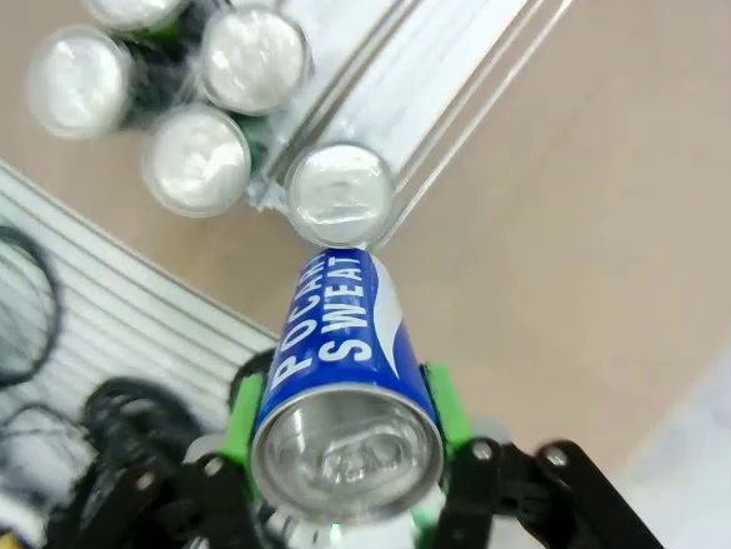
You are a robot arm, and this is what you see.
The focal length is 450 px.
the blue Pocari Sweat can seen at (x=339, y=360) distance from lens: 12 centimeters
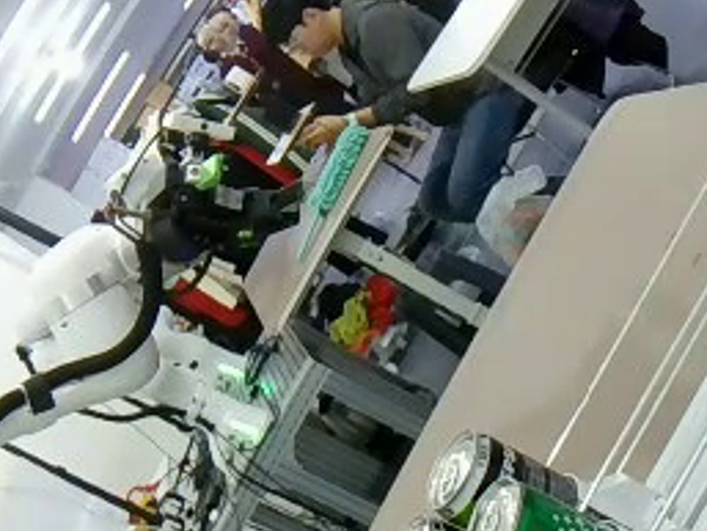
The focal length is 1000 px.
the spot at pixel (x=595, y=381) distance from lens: 78 centimeters
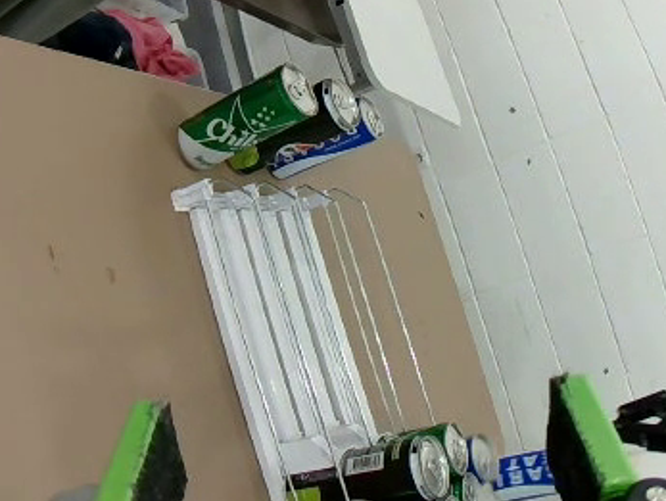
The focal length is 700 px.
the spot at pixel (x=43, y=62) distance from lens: 50 centimeters
